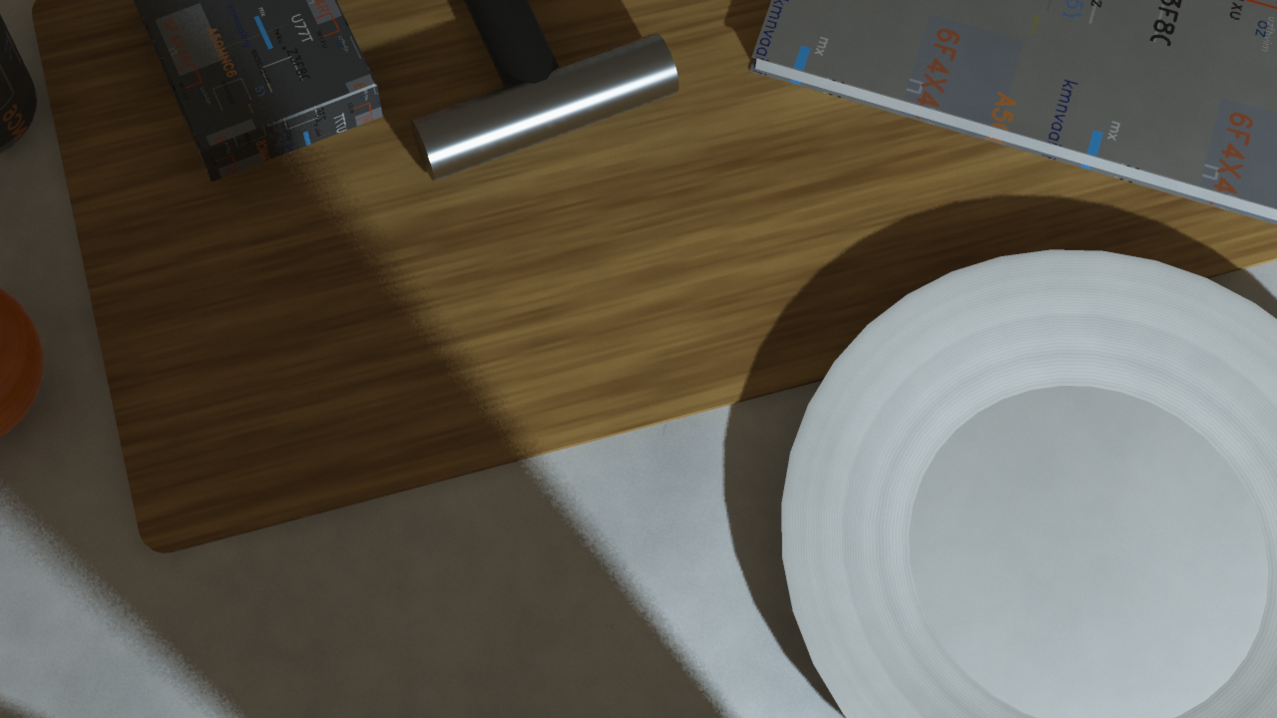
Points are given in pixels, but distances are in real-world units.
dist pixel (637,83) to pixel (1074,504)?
approx. 24.7 cm
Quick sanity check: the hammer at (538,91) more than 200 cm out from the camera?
no
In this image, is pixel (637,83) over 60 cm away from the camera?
yes
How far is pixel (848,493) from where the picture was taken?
approx. 77.1 cm
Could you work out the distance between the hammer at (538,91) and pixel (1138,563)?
approx. 30.6 cm
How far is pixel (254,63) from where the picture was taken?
approx. 81.9 cm
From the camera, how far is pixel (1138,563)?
approx. 77.4 cm
